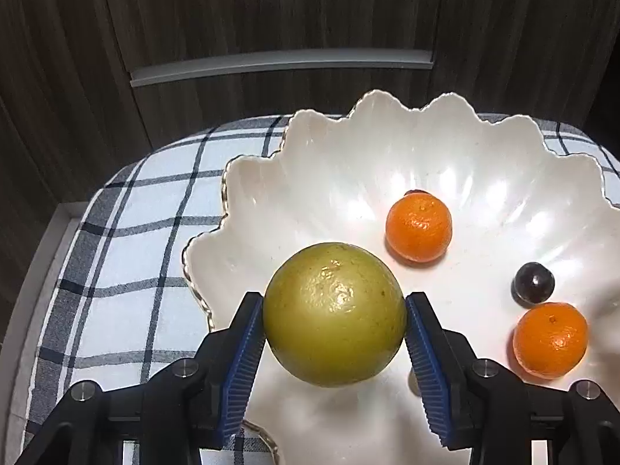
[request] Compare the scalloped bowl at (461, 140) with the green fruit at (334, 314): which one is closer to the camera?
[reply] The green fruit
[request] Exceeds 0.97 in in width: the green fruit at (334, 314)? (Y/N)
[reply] Y
